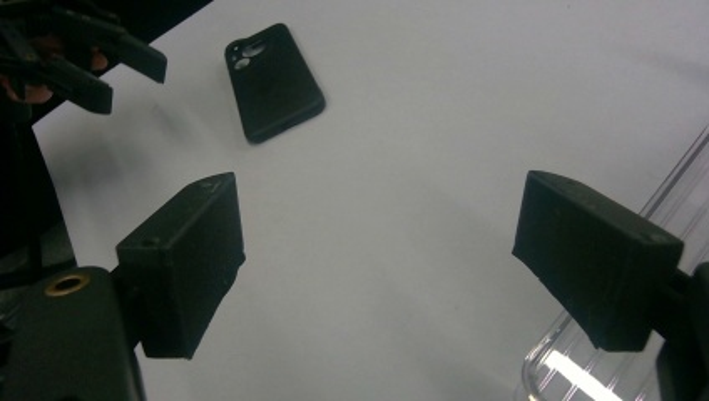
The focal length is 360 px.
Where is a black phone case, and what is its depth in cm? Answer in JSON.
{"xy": [276, 79], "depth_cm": 35.0}
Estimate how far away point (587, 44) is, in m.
0.276
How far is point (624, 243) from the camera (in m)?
0.069
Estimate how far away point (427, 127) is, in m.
0.276
